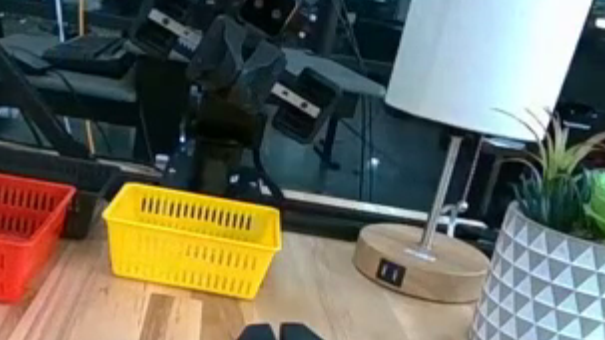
What depth does the camera see the point at 154,65 at?
1) 54.4 cm
2) 112.4 cm
3) 480.6 cm
4) 232.5 cm
2

Is the point at 70,69 located more distant from the camera compared to the point at 468,151?
1) No
2) Yes
2

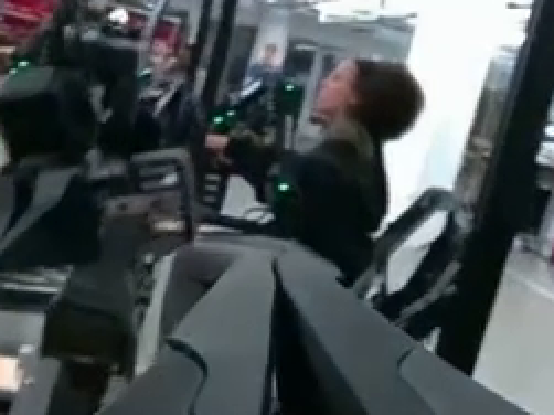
What depth does the camera see the point at 98,290 at?
1) 39.9 cm
2) 14.4 cm
3) 66.5 cm
4) 24.0 cm
3

Is the point at 118,250 located more distant from the camera compared to the point at 367,365?
1) No
2) Yes
2

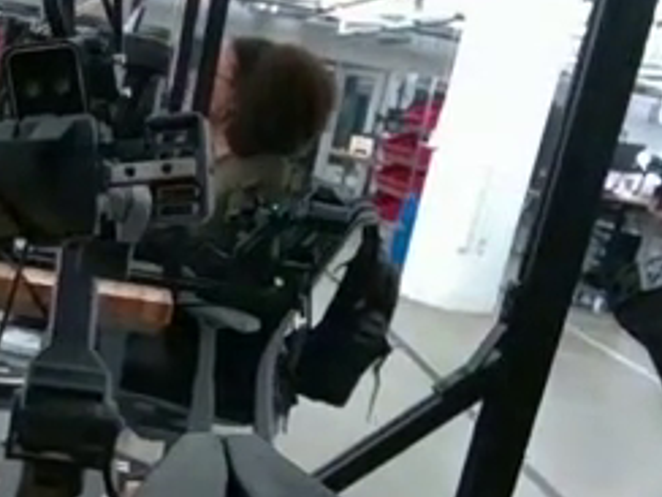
What depth does the camera see the point at 470,395 at?
1) 47.0 cm
2) 115.7 cm
3) 73.7 cm
4) 29.9 cm
3

Is the point at 166,362 located more distant from the camera compared to the point at 373,77?
1) No
2) Yes
1

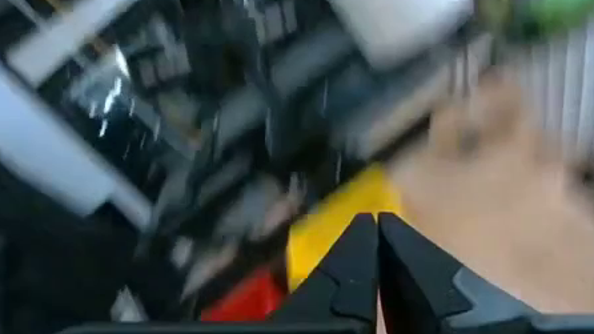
What depth does the camera see the point at 121,172 at?
1) 196.8 cm
2) 379.2 cm
3) 102.1 cm
2

Is the point at 95,45 located more distant from the camera compared to the point at 244,131?
1) Yes
2) No
1

